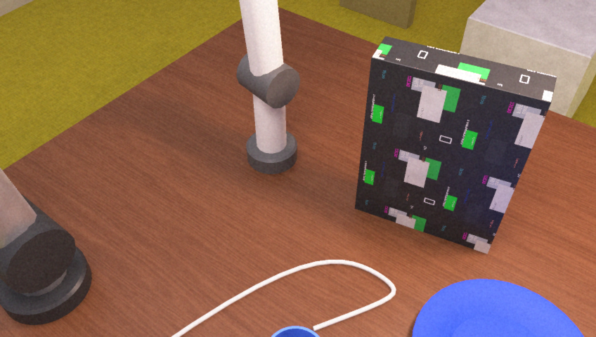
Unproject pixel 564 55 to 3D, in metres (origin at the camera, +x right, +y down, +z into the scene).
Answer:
(0.771, -0.328, 1.555)

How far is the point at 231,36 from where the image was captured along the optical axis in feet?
4.003

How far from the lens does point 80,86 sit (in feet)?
7.058

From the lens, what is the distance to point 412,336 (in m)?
0.690

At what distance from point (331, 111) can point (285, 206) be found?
9.88 inches

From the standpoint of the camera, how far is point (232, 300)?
0.740 m

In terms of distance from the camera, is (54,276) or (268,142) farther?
(268,142)

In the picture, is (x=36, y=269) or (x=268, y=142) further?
(x=268, y=142)

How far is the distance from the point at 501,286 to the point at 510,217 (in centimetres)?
14.6

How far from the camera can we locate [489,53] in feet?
5.566

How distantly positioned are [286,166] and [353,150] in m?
0.130

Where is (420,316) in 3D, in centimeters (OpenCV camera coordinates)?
(16.2, 19.6, 71.0)

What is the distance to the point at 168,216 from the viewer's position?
0.853 m

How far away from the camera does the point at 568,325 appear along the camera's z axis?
70.2cm

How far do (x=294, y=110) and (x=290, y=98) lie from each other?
207mm

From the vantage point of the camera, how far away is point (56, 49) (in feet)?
7.662

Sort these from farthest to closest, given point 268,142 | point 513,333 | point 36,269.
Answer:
point 268,142 > point 513,333 > point 36,269
